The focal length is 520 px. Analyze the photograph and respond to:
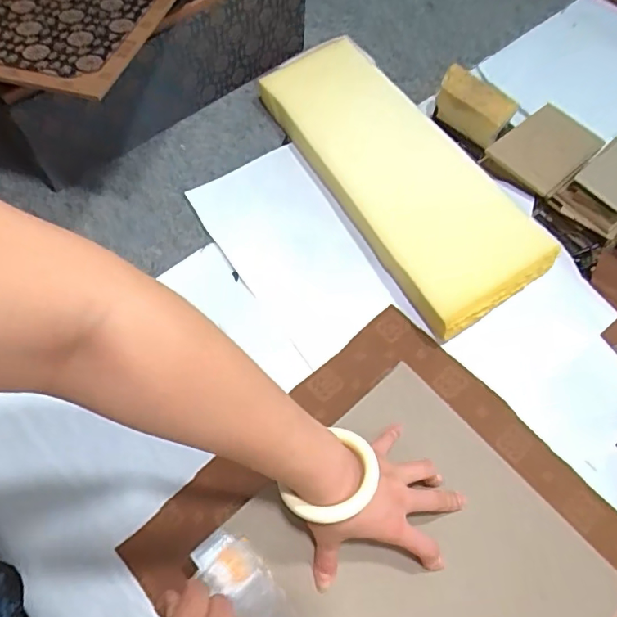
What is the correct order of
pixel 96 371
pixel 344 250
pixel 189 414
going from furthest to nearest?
pixel 344 250 → pixel 189 414 → pixel 96 371

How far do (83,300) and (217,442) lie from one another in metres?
0.129

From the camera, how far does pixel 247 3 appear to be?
68.8cm

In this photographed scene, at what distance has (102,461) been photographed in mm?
552

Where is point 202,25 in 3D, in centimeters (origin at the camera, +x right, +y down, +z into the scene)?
(-13.6, -36.4, 67.1)

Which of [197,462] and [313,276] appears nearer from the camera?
[197,462]

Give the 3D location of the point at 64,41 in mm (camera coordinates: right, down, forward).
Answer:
(-246, -269, 525)

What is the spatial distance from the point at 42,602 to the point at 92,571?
1.89 inches

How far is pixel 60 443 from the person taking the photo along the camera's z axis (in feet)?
1.843

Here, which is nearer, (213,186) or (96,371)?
(96,371)

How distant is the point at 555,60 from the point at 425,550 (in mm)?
894

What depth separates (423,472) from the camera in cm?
47.4

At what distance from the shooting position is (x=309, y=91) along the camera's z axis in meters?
0.736

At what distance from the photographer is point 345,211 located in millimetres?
693

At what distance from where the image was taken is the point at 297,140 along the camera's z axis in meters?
0.743

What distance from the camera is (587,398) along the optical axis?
598 millimetres

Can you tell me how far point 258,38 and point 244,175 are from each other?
20.1 centimetres

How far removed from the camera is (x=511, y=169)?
71.3cm

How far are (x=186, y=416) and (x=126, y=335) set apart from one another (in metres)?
0.066

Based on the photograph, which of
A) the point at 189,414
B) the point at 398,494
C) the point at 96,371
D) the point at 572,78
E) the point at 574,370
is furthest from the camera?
the point at 572,78

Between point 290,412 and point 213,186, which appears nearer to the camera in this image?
point 290,412

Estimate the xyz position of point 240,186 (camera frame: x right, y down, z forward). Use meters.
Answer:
(-0.093, -0.167, 0.712)

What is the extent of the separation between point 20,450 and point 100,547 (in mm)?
139
